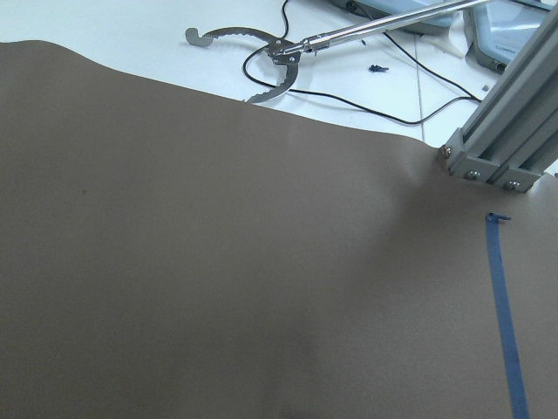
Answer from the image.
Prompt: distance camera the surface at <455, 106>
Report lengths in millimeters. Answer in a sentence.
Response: It's about 549 mm away.

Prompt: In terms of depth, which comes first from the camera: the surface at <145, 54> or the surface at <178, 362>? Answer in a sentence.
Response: It's the surface at <178, 362>.

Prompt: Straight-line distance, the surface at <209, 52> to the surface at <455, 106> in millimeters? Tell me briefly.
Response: About 334 mm, straight-line.

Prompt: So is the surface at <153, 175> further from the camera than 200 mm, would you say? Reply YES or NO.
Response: YES

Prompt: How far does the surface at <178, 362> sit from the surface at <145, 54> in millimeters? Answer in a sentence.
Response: I get 404 mm.

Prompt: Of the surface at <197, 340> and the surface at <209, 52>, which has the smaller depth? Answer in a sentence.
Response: The surface at <197, 340> sits closer.

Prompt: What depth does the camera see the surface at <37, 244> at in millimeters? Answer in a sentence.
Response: I'd say 230 mm.

